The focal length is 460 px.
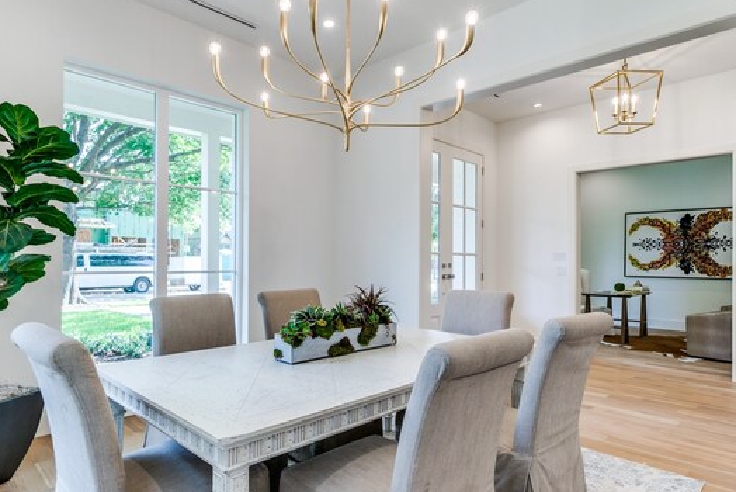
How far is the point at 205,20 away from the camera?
3.58 metres

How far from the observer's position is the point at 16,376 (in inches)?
109

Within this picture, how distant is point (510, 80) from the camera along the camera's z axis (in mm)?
3440

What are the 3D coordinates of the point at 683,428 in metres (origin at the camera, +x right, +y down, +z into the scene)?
(2.15, 1.25, 3.20)

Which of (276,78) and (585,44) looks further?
(276,78)

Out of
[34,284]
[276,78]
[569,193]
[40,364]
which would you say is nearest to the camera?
[40,364]

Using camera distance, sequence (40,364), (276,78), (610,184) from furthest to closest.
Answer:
(610,184)
(276,78)
(40,364)

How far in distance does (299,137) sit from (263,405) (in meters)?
3.42

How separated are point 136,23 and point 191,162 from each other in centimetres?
105

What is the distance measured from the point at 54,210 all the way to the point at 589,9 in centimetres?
345

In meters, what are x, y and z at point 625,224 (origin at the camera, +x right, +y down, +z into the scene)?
(4.30, -0.35, 7.89)

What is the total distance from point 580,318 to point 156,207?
120 inches

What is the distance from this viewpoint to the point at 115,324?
3.31m

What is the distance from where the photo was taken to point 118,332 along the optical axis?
3339 mm

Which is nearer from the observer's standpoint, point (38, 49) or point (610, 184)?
point (38, 49)

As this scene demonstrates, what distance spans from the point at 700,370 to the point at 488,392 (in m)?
4.72

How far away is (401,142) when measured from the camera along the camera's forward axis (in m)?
4.21

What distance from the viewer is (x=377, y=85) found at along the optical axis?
4.39m

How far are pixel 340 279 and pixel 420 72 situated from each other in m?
2.06

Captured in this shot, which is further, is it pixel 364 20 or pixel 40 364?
pixel 364 20

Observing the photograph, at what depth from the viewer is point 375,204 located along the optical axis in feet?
14.4

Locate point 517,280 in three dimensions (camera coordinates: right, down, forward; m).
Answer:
(1.88, 0.44, 5.87)

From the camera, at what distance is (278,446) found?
4.16ft
